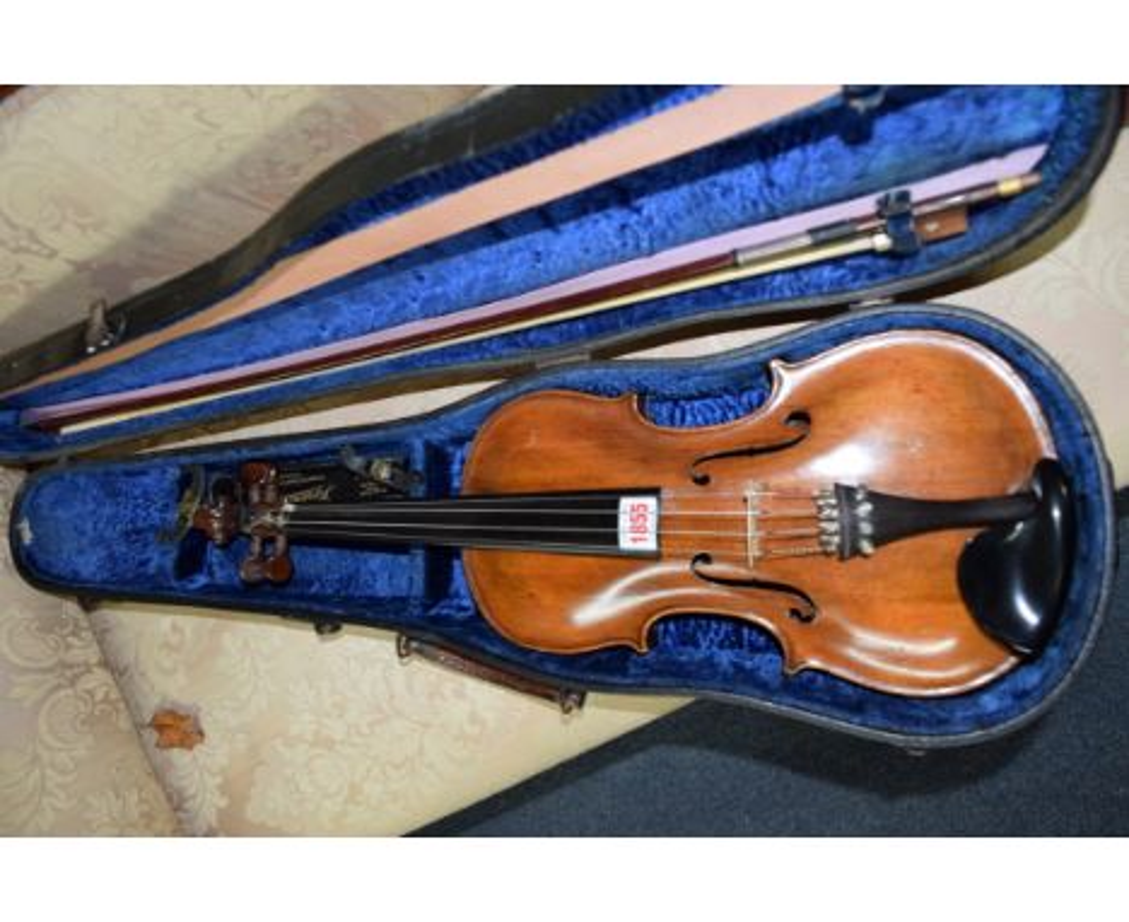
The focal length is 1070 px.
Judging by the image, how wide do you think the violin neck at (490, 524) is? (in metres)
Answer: About 0.035 m.
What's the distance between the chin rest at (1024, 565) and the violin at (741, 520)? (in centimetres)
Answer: It's about 18.0 cm.
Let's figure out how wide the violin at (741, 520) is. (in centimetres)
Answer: The violin at (741, 520): about 20.5 cm.
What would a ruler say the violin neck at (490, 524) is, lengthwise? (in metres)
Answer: I make the violin neck at (490, 524) about 0.270 m.
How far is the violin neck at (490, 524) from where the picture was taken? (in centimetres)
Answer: It's about 77.9 cm away.
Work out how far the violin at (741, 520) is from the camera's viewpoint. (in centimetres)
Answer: I'd say 73.3 cm.
